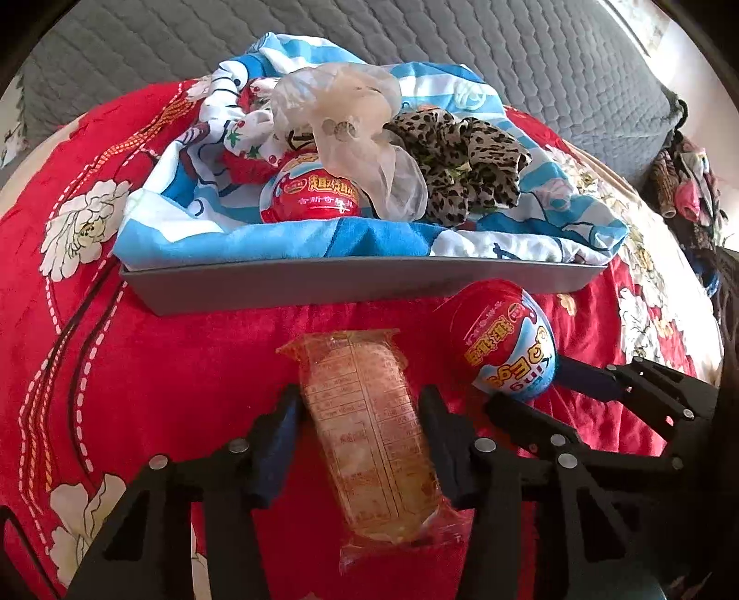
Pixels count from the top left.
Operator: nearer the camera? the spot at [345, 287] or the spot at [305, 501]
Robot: spot at [305, 501]
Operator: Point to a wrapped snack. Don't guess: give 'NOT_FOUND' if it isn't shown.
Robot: [369, 424]
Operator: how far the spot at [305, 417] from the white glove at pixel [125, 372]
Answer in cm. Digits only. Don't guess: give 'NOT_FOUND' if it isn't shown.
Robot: NOT_FOUND
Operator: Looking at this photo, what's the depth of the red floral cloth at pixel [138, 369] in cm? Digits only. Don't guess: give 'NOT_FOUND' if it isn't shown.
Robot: 10.3
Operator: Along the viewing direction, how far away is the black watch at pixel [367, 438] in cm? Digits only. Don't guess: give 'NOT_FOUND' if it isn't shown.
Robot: NOT_FOUND
